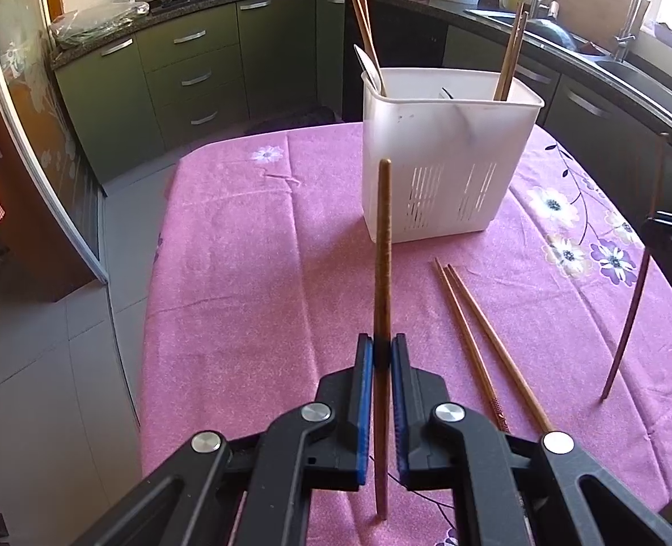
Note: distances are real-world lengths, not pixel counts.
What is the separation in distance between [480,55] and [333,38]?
87.4 cm

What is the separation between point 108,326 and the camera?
1081 millimetres

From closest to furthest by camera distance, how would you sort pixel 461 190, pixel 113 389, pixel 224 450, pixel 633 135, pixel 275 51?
1. pixel 224 450
2. pixel 461 190
3. pixel 633 135
4. pixel 113 389
5. pixel 275 51

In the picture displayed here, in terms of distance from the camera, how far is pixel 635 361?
0.789 ft

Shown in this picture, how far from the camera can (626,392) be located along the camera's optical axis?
224 mm

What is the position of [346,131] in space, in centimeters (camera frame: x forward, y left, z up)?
(46.4, -1.1, 19.9)

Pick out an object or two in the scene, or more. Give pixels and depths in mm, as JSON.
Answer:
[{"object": "spoon", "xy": [367, 64], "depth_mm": 218}, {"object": "dark brown wooden chopstick", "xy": [383, 252], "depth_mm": 131}, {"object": "worktop", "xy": [247, 252], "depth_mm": 337}, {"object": "white slotted plastic utensil holder", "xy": [448, 155], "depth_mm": 251}]

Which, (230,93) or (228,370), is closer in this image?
(228,370)

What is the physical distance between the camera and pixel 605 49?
0.729m

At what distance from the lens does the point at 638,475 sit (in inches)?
6.91

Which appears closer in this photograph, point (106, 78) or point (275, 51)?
point (106, 78)

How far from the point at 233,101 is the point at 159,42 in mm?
530

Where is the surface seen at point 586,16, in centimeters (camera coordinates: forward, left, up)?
(73.1, -85.1, 91.2)

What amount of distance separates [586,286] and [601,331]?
56 mm

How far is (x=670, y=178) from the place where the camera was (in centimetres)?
45.8

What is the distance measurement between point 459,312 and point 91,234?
1477 millimetres

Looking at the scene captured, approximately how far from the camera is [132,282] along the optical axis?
1202mm

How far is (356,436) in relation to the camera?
3.04 inches
